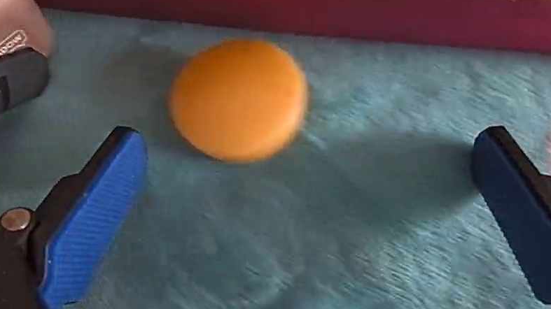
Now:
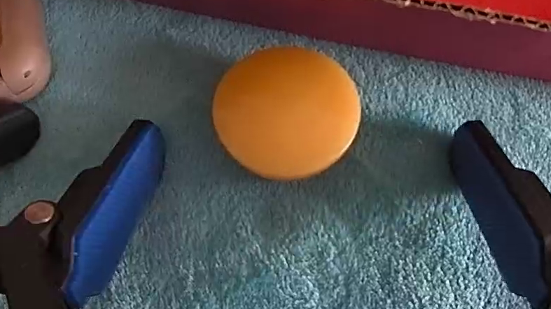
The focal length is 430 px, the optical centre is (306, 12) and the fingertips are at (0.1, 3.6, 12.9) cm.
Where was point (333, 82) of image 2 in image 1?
[278, 66]
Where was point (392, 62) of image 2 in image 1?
[346, 47]
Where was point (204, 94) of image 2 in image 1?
[172, 93]
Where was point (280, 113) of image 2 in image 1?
[231, 100]
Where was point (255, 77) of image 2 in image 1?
[207, 69]
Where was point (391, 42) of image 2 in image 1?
[337, 26]
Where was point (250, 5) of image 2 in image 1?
[200, 5]
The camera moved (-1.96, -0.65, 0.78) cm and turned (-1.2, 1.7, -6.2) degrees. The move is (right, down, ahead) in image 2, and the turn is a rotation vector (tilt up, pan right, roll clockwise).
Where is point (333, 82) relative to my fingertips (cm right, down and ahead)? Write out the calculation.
Same point in image 1: (278, 66)
Lens distortion: small
With the camera's turn undone = (278, 66) rotated by (1.2, -1.7, 6.2) degrees = (260, 53)
Parallax in x = 260 - 333 = -73 px
Pixels from centre = 260 - 306 = -46 px
Depth = (focal length * move right - pixels from centre * move ahead) / parallax = (430 * (-1.96) - (-46) * 0.78) / (-73) = (-842.8 - (-35.88)) / (-73) = -806.92 / (-73) = 11.1 cm
Right of the camera = (x - centre x) * depth / focal length = (333 - 306) * 11.1 / 430 = 0.7 cm
Down from the camera = (y - centre y) * depth / focal length = (82 - 12) * 11.1 / 430 = 1.8 cm
Offset = (right, down, depth) - fingertips = (0.7, 1.8, 11.1) - (0.1, 3.6, 12.9) = (0.6, -1.8, -1.8) cm
Between the fingers? no
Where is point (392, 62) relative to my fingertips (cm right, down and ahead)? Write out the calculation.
Same point in image 1: (346, 47)
Lens distortion: small
With the camera's turn undone = (346, 47) rotated by (1.2, -1.7, 6.2) degrees = (330, 41)
Parallax in x = 330 - 392 = -62 px
Pixels from centre = 330 - 306 = 24 px
Depth = (focal length * move right - pixels from centre * move ahead) / parallax = (430 * (-1.96) - 24 * 0.78) / (-62) = (-842.8 - 18.72) / (-62) = -861.52 / (-62) = 13.9 cm
Right of the camera = (x - centre x) * depth / focal length = (392 - 306) * 13.9 / 430 = 2.8 cm
Down from the camera = (y - centre y) * depth / focal length = (62 - 12) * 13.9 / 430 = 1.6 cm
Offset = (right, down, depth) - fingertips = (2.8, 1.6, 13.9) - (0.1, 3.6, 12.9) = (2.7, -2.0, 1.0) cm
Between the fingers? maybe
